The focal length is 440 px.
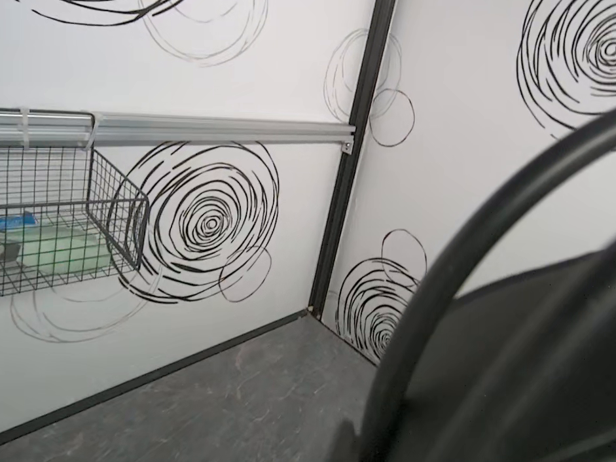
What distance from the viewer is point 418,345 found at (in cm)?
7.5

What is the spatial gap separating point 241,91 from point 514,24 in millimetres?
481

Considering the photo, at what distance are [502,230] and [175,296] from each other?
827 millimetres

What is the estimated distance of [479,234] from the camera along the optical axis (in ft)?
0.23

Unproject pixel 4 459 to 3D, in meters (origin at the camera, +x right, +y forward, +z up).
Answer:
(-0.386, 0.671, -0.273)

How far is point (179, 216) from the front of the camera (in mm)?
785

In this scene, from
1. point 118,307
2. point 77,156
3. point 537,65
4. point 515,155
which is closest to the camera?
point 77,156

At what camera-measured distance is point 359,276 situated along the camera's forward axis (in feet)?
3.37

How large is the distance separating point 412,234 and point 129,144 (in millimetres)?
540

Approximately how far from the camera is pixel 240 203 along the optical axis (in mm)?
856

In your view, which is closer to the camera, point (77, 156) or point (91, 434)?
point (77, 156)

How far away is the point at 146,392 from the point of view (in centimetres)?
80.1

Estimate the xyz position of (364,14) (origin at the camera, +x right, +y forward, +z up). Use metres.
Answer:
(0.116, 0.848, 0.412)

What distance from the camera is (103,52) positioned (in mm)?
594

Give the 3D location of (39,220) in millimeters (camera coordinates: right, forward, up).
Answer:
(-264, 490, 13)

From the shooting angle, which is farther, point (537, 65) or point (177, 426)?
point (177, 426)

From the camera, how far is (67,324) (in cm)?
73.8

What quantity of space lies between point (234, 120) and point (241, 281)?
331 millimetres

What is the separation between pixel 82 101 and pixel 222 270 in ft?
1.29

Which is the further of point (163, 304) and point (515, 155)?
point (163, 304)

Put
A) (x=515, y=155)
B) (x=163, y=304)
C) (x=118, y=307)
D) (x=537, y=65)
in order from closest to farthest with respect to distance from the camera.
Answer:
(x=537, y=65) → (x=515, y=155) → (x=118, y=307) → (x=163, y=304)

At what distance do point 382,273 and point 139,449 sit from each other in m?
0.53

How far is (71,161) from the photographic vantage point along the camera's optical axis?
2.001 feet
